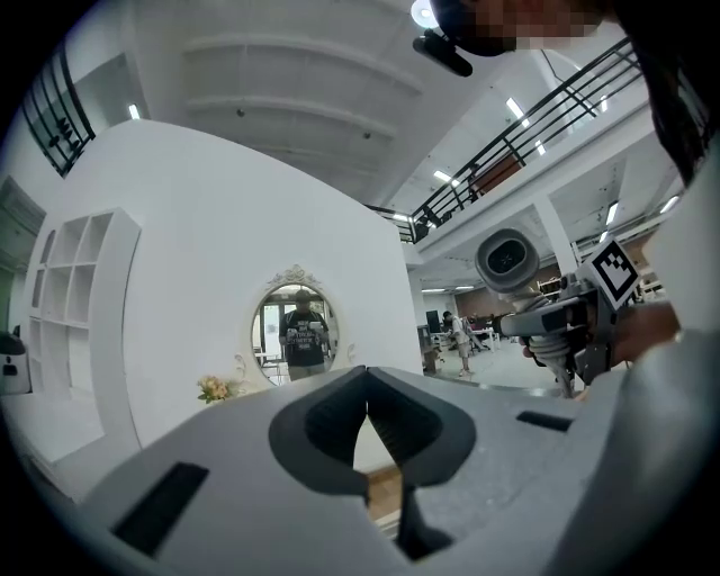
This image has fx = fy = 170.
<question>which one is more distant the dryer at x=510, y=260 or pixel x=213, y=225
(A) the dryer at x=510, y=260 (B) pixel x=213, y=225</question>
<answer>(B)</answer>
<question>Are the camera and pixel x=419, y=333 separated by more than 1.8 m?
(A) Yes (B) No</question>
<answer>(A)</answer>
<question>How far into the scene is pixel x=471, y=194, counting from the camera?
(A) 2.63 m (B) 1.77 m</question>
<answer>(A)</answer>
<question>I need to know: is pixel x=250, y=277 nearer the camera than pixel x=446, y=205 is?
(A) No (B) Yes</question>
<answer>(B)</answer>
